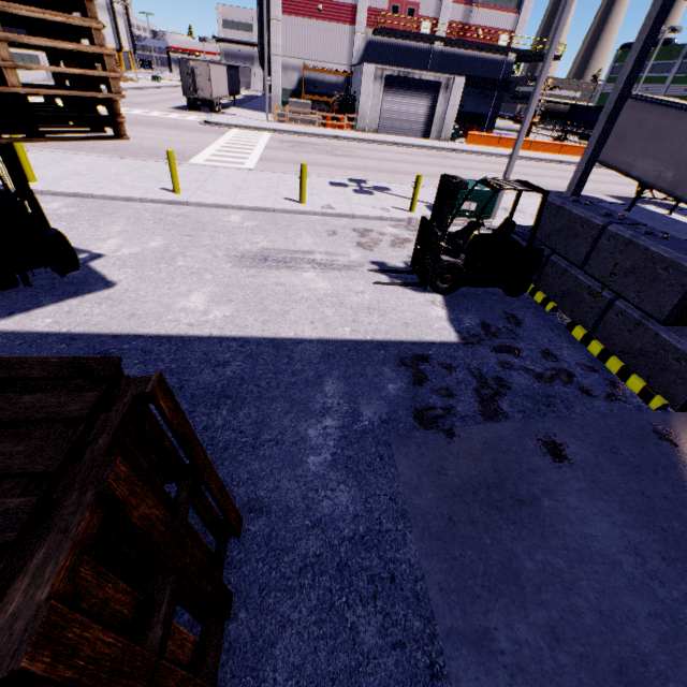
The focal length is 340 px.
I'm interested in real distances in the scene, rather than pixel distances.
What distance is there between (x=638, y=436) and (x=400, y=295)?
441 cm

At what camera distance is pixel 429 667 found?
101 inches

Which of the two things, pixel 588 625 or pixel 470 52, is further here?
pixel 470 52

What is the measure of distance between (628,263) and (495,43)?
42.4 m

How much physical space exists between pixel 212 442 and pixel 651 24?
10.8 meters

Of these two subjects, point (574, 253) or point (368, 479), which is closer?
point (368, 479)

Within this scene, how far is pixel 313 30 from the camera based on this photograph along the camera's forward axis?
32.9m

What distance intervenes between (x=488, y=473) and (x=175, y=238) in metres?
8.28

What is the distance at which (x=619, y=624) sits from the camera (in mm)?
2719

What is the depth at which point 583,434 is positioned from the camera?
4125 mm

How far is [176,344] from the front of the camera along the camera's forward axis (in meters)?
5.20

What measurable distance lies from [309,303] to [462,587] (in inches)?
193

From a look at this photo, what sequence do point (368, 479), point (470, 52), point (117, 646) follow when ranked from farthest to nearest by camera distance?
point (470, 52) → point (368, 479) → point (117, 646)

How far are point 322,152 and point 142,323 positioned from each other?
19917 mm

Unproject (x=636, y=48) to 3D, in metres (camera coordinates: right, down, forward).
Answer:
(5.90, -5.94, 6.93)

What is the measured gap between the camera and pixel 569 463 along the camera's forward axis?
12.6ft

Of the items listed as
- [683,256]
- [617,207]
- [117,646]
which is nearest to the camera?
[117,646]

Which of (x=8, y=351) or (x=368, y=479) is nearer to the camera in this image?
(x=368, y=479)

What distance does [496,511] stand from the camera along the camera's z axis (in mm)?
3455

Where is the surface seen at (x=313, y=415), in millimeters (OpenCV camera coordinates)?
(-375, 921, 4367)

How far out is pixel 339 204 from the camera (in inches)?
461

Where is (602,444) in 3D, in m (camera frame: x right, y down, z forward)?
(3.02, 1.18, 4.00)

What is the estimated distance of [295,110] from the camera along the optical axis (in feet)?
97.8
